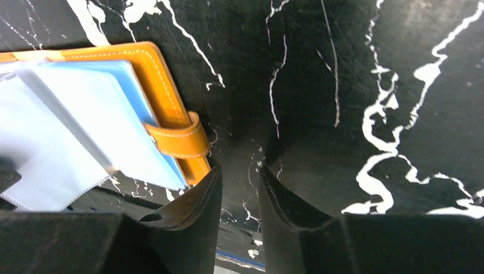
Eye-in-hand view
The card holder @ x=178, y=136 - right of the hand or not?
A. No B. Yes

A.

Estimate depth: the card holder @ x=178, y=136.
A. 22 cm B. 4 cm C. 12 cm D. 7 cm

C.

